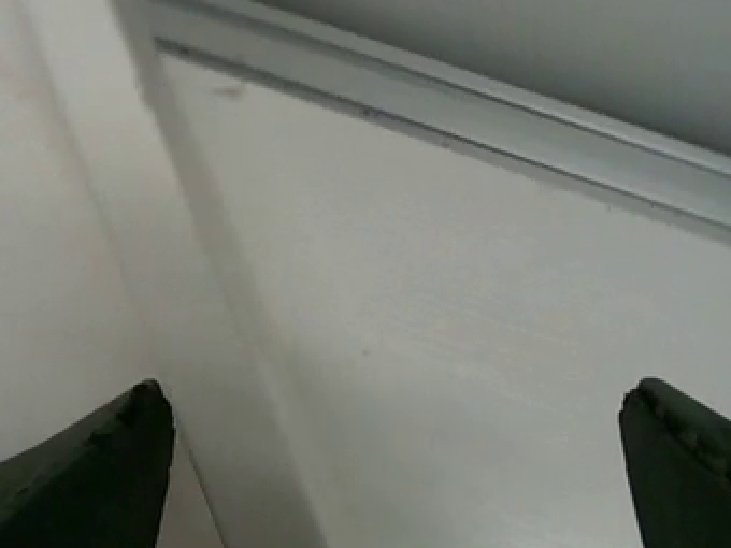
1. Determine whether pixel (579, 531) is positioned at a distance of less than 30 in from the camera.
yes
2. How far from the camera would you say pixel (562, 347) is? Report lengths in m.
0.422 m
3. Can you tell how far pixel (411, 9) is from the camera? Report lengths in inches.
18.7 in
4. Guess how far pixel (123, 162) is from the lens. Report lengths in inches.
6.7 in
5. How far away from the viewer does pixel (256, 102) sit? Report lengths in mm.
469 mm
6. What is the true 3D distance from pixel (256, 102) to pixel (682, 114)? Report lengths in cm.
24.0 cm
